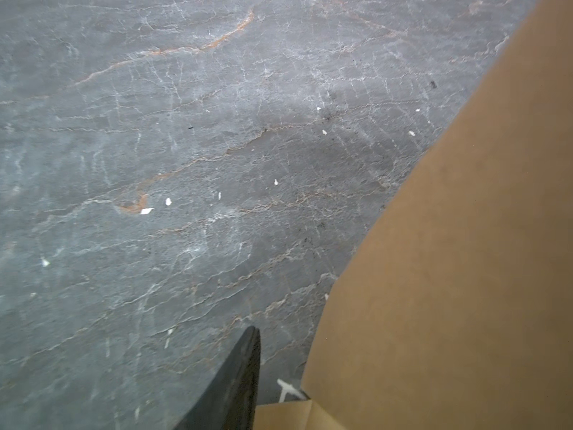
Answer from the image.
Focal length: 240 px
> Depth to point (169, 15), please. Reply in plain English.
The z-distance from the camera to point (169, 15) is 247 millimetres.
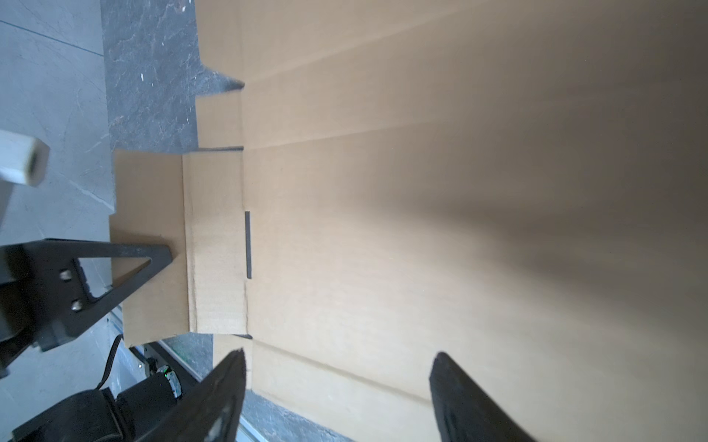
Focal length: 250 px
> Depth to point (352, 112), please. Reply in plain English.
The z-distance from the camera to point (352, 112) is 169 millimetres.
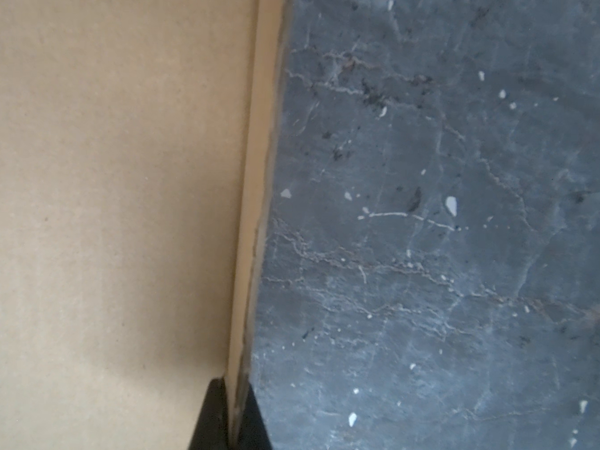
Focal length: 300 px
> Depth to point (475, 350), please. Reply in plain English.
The z-distance from the camera to point (475, 350) is 177 millimetres.
